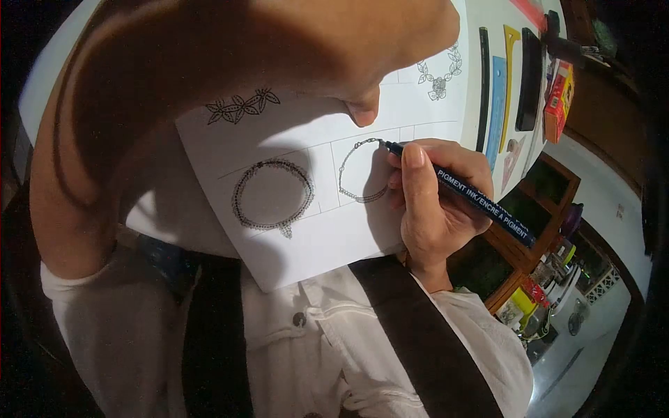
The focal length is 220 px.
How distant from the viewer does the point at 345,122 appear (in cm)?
13.5

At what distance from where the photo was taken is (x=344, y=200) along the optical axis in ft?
0.563

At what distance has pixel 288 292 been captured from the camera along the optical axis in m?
0.207

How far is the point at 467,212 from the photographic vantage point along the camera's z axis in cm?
12.7

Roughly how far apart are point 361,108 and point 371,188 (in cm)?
7.1

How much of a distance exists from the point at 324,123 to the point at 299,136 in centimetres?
1.8

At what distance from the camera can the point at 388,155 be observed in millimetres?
155

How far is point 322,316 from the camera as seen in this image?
0.178m

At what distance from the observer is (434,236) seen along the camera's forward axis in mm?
145

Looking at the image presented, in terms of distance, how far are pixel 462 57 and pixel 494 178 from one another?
0.667ft

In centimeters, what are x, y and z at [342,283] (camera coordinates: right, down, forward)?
(1.3, 8.4, 22.5)

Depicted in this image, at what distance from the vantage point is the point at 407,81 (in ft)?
0.428

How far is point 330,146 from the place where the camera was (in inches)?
5.57

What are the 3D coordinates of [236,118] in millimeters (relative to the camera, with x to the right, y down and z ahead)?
(-54, -50, 107)

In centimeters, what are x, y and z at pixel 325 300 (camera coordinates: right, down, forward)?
(-0.5, 9.4, 19.9)

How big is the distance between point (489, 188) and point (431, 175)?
1.66 inches
